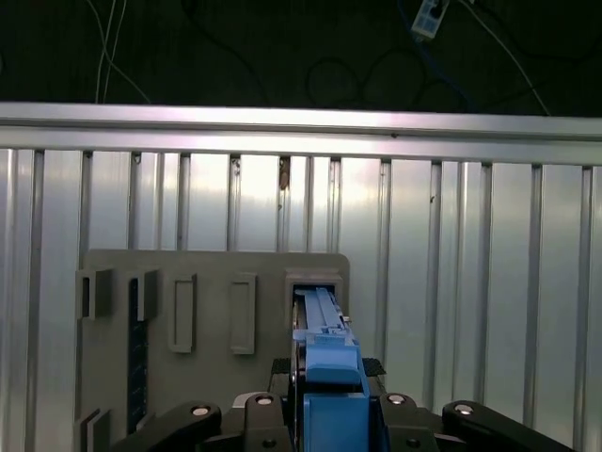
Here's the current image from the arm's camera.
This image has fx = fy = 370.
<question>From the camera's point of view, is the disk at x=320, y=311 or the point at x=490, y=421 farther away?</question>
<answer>Depth comparison of the point at x=490, y=421 and the disk at x=320, y=311: the farther is the disk at x=320, y=311.</answer>
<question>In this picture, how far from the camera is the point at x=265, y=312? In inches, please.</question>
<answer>The range from the camera to the point at x=265, y=312 is 11.3 inches.</answer>
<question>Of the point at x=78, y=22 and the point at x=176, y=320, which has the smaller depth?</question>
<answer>In the depth comparison of the point at x=78, y=22 and the point at x=176, y=320, the closer one is the point at x=176, y=320.</answer>
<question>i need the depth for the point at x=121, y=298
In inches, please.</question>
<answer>The z-distance from the camera to the point at x=121, y=298 is 11.4 inches.</answer>
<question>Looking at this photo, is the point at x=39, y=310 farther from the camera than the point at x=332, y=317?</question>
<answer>yes</answer>
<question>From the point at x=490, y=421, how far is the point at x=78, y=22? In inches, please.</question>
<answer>Going straight from the point at x=490, y=421 to the point at x=78, y=22 covers 58.2 inches.</answer>
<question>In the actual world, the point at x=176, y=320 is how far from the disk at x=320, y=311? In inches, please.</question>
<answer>The Euclidean distance from the point at x=176, y=320 to the disk at x=320, y=311 measures 5.5 inches.</answer>
